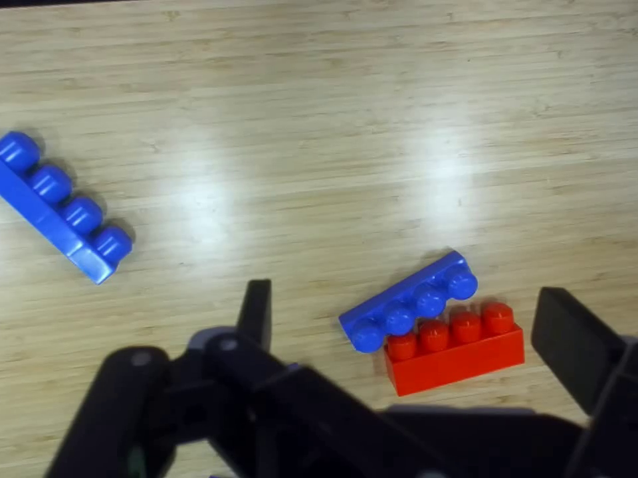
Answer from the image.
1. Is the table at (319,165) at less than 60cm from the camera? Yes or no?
Yes
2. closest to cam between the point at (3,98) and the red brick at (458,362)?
point at (3,98)
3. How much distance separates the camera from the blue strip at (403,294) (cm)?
43.8
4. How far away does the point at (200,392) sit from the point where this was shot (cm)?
11.1
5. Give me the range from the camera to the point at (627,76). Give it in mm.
428
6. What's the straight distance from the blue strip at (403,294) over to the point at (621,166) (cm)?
23.7
